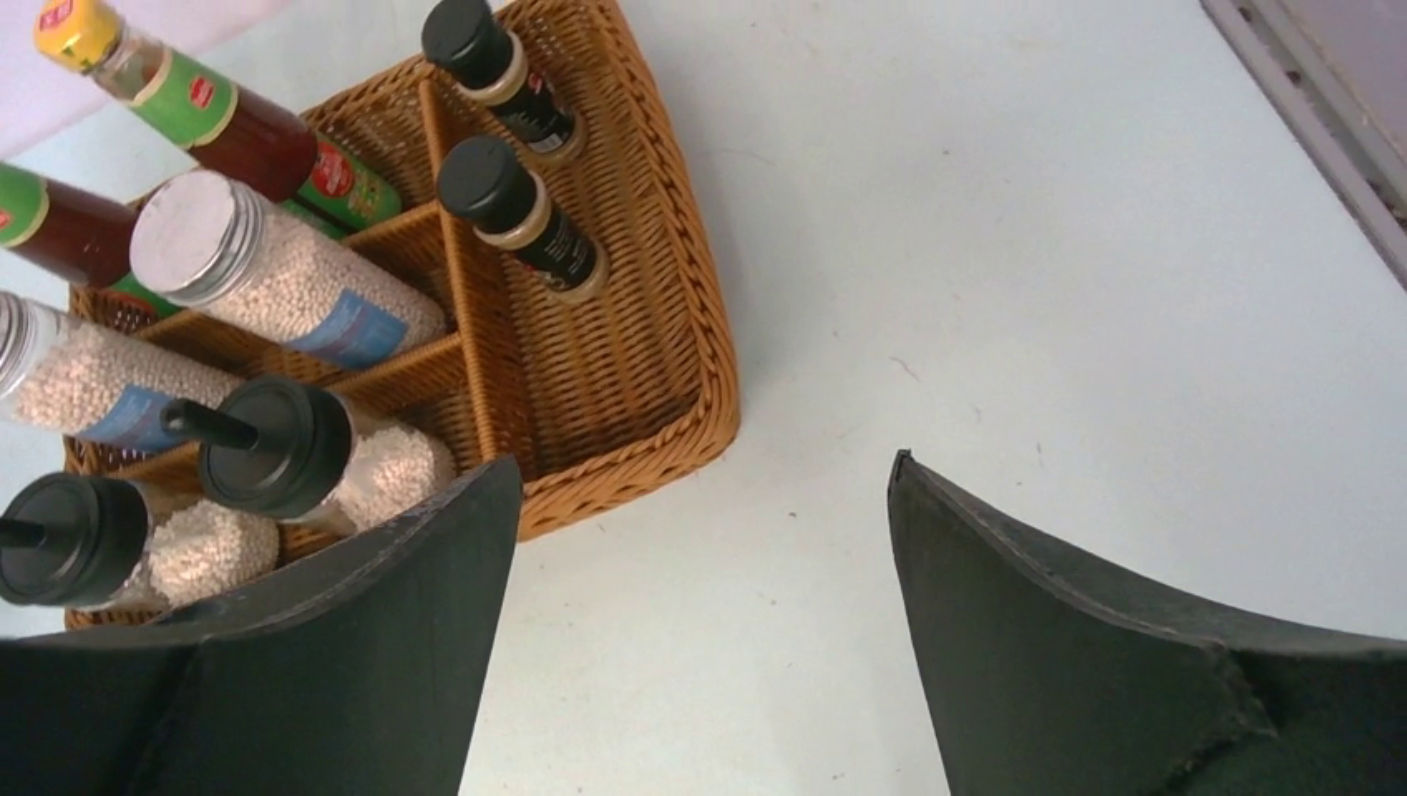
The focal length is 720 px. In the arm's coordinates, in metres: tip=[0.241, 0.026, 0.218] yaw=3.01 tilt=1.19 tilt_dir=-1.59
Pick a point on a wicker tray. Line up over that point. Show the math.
Wicker tray: pixel (588, 388)
Where the gripper would land: (833, 550)
Gap right in the picture ~ -0.129 m
Gap up in the picture ~ 0.091 m
Picture right, in the arm's axes = (cos(yaw), sin(yaw)) = (cos(3.01), sin(3.01)) = (-0.991, 0.131)
Picture up, in the arm's axes = (-sin(yaw), cos(yaw)) = (-0.131, -0.991)
Move = gap right * picture right + gap up * picture up = -0.129 * (-0.991, 0.131) + 0.091 * (-0.131, -0.991) = (0.116, -0.107) m
New position = tip + move = (0.241, 0.026) + (0.116, -0.107) = (0.357, -0.081) m
Length of the move = sqrt(0.116**2 + (-0.107)**2) = 0.158 m
Lined up to begin with (within 0.02 m)? 0.158 >= 0.02, so no
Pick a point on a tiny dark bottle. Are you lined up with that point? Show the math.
Tiny dark bottle: pixel (495, 198)
Where the gripper would land: (833, 550)
Gap right in the picture ~ -0.124 m
Gap up in the picture ~ 0.147 m
Picture right, in the arm's axes = (cos(yaw), sin(yaw)) = (cos(3.01), sin(3.01)) = (-0.991, 0.131)
Picture up, in the arm's axes = (-sin(yaw), cos(yaw)) = (-0.131, -0.991)
Move = gap right * picture right + gap up * picture up = -0.124 * (-0.991, 0.131) + 0.147 * (-0.131, -0.991) = (0.104, -0.162) m
New position = tip + move = (0.241, 0.026) + (0.104, -0.162) = (0.345, -0.136) m
Length of the move = sqrt(0.104**2 + (-0.162)**2) = 0.193 m
Lined up (within 0.02 m)? 0.193 >= 0.02, so no
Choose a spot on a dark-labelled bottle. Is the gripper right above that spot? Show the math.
Dark-labelled bottle: pixel (246, 136)
Where the gripper would land: (833, 550)
Gap right in the picture ~ -0.261 m
Gap up in the picture ~ 0.198 m
Picture right, in the arm's axes = (cos(yaw), sin(yaw)) = (cos(3.01), sin(3.01)) = (-0.991, 0.131)
Picture up, in the arm's axes = (-sin(yaw), cos(yaw)) = (-0.131, -0.991)
Move = gap right * picture right + gap up * picture up = -0.261 * (-0.991, 0.131) + 0.198 * (-0.131, -0.991) = (0.233, -0.230) m
New position = tip + move = (0.241, 0.026) + (0.233, -0.230) = (0.474, -0.204) m
Length of the move = sqrt(0.233**2 + (-0.230)**2) = 0.327 m
Lined up (within 0.02 m)? 0.327 >= 0.02, so no
